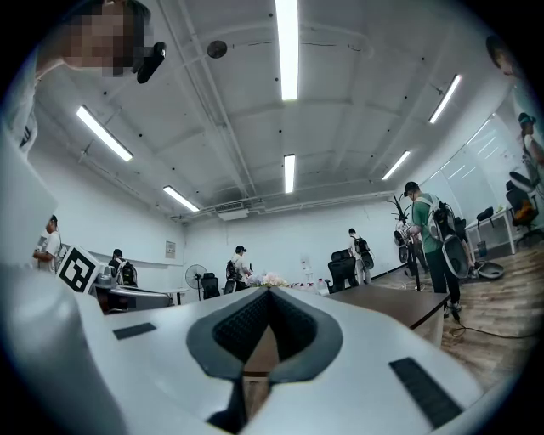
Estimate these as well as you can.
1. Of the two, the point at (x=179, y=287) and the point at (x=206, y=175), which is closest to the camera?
the point at (x=206, y=175)
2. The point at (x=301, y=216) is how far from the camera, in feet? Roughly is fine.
13 feet
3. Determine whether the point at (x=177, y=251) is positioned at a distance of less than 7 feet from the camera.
no
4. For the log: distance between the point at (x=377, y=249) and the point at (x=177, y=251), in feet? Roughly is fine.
21 feet
